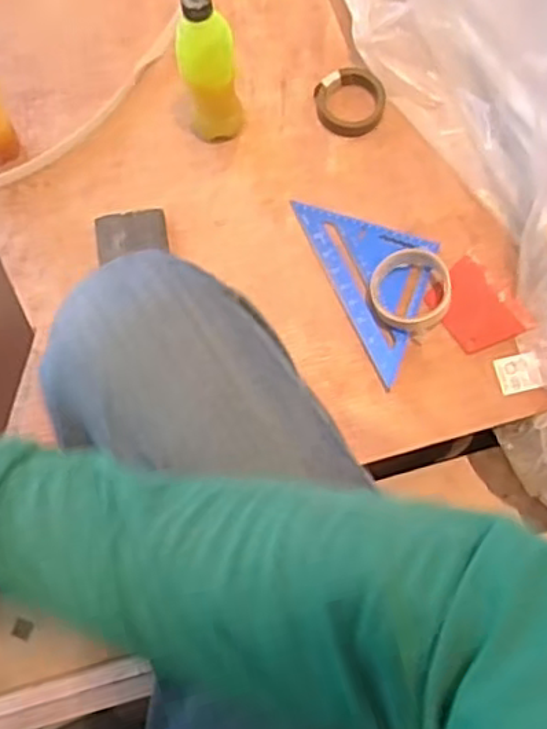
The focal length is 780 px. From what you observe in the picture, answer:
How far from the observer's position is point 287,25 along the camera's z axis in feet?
3.325

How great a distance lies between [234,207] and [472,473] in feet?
1.488

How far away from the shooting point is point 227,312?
0.441 meters

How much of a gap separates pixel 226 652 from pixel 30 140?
81.9cm

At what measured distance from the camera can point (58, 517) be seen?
0.337m

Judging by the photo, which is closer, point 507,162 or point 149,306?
point 149,306

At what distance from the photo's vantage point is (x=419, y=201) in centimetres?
96.3

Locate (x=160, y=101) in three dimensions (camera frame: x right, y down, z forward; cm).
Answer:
(-14.1, -32.5, 97.3)

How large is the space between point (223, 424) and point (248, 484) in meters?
0.078

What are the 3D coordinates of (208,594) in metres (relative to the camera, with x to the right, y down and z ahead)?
(-0.026, 0.090, 0.303)

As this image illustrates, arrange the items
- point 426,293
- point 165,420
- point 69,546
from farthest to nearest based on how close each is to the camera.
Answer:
point 426,293 > point 165,420 > point 69,546

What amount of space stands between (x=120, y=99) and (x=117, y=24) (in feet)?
0.332

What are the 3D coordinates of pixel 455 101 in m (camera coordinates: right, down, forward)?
(0.225, -0.326, 0.988)

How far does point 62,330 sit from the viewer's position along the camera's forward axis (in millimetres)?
432

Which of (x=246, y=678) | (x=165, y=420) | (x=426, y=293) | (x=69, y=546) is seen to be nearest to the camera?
(x=246, y=678)

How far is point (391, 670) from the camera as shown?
0.923ft

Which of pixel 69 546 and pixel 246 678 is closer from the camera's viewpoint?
pixel 246 678

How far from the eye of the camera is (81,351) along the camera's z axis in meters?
0.421

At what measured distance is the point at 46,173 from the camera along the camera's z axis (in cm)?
95.9

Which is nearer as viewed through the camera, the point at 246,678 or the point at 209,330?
the point at 246,678

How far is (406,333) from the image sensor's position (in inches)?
34.42

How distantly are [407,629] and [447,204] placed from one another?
0.745 m

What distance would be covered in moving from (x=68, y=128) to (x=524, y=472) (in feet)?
2.257
